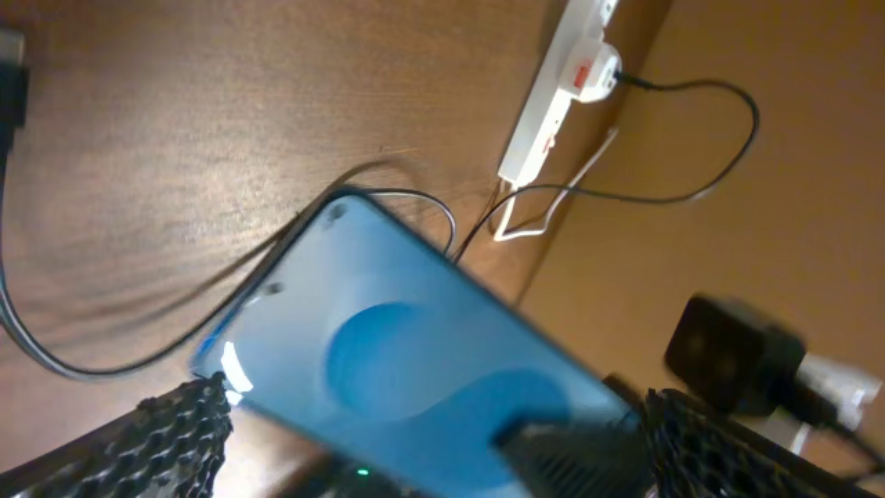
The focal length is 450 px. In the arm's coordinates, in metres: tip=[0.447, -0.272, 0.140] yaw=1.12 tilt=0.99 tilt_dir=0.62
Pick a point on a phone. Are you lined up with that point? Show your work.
Phone: pixel (369, 350)
Spot straight below the gripper: (90, 142)
Offset right in the picture ≈ 0.012 m
Offset up in the picture ≈ -0.033 m
Picture right, in the arm's axes = (cos(yaw), sin(yaw)) = (cos(1.12), sin(1.12)) = (0.436, 0.900)
Picture up, in the arm's axes = (-sin(yaw), cos(yaw)) = (-0.900, 0.436)
Move = offset right · picture right + offset up · picture up = 0.012 · (0.436, 0.900) + (-0.033) · (-0.900, 0.436) = (0.035, -0.004) m
Target = tip + move = (0.447, -0.272) + (0.035, -0.004) = (0.482, -0.276) m
Distance to move = √(0.035² + (-0.004)²) = 0.035 m
Lined up (within 0.02 m)? 0.035 ≥ 0.02, so no
